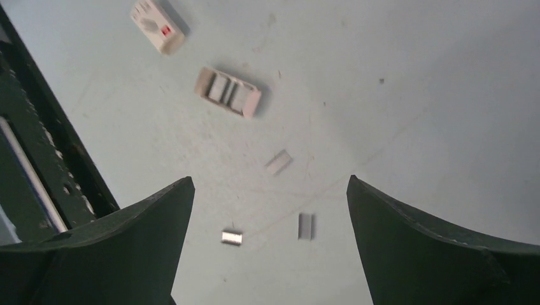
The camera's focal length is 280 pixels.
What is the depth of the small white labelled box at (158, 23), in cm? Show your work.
True size ≈ 3.0 cm
Endpoints: (146, 35), (167, 16)
Size in pixels = √((167 − 146)² + (35 − 16)²) = 28 px
Depth = focal length × true size ÷ size in pixels = 280 × 3.0 ÷ 28 = 30.0 cm
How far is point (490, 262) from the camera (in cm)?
5.2
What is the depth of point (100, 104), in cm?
32.2
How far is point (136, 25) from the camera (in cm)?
30.6
